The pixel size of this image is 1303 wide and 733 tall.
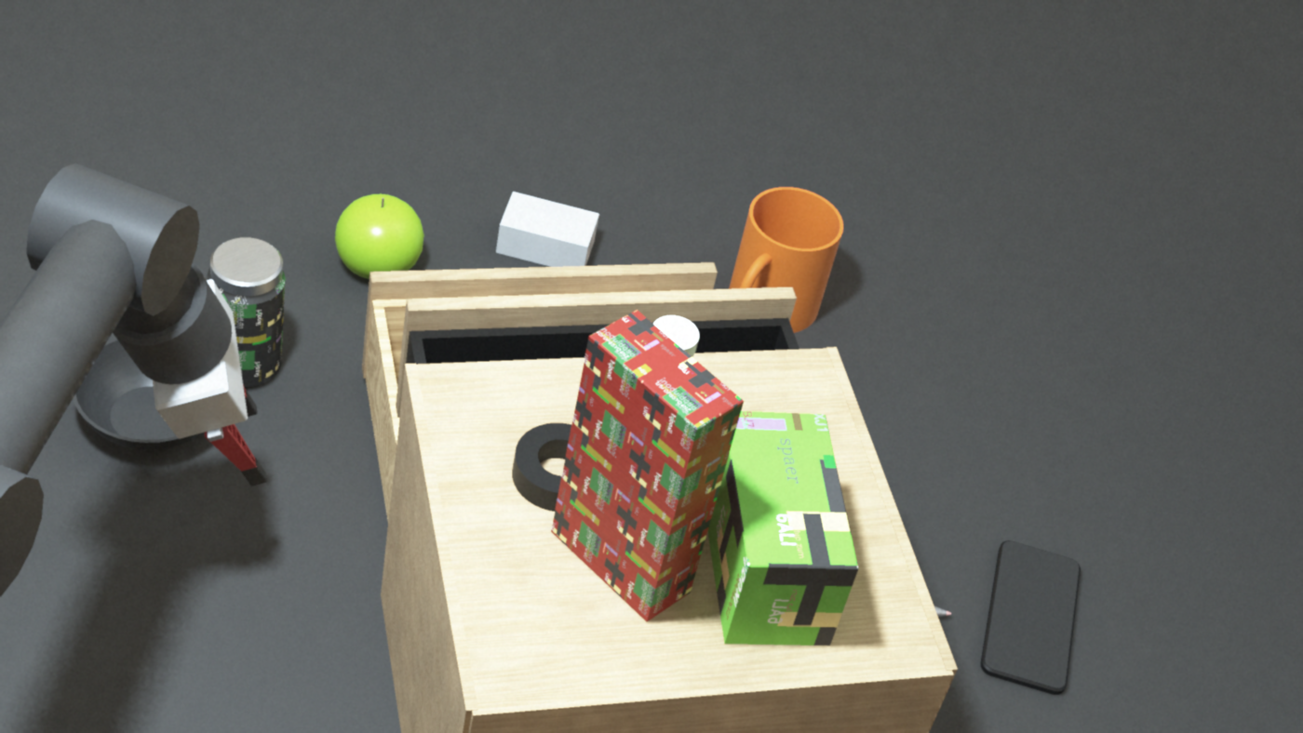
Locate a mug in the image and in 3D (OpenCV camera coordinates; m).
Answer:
(785, 263), at (0.118, -0.091, 1.786)

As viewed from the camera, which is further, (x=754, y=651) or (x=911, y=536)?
(x=911, y=536)

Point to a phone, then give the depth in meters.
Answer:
[1031,618], 1.647 meters

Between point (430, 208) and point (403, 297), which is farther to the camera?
point (430, 208)

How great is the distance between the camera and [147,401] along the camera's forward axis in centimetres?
166.3

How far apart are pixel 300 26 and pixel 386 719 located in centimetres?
84.3

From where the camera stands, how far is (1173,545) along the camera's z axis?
68.52 inches

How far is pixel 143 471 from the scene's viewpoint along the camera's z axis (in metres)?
1.62

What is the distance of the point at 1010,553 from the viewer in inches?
66.62

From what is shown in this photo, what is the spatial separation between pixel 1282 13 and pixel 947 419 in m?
0.87

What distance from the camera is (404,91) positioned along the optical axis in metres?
2.01

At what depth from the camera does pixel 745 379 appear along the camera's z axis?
1431 mm

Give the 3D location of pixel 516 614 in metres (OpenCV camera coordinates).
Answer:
(-0.084, 0.154, 1.253)

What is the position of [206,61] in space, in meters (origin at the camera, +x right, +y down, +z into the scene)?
(-0.438, -0.300, 1.989)

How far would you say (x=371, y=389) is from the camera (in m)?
1.68

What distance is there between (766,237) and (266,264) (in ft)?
1.44

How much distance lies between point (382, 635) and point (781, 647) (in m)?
0.40

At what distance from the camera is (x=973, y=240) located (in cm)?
198.6

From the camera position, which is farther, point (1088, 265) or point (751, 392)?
point (1088, 265)
